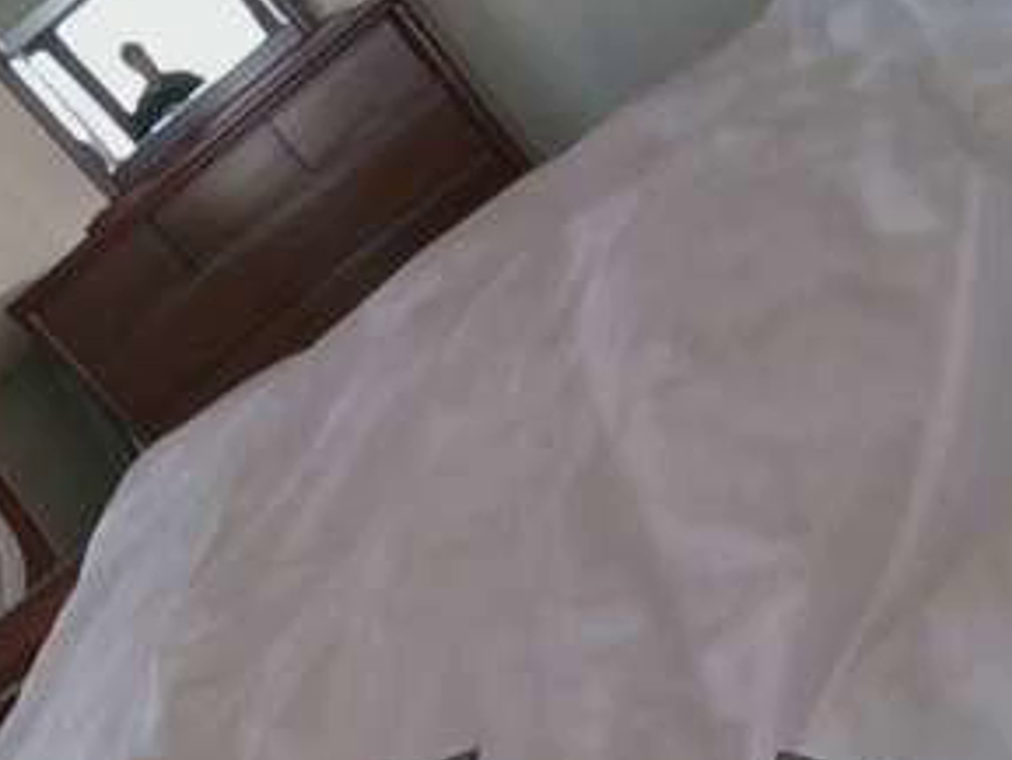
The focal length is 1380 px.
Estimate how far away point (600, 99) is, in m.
3.446
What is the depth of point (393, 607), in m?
0.796
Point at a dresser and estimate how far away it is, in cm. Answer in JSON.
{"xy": [358, 145], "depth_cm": 302.0}
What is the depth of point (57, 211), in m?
3.484
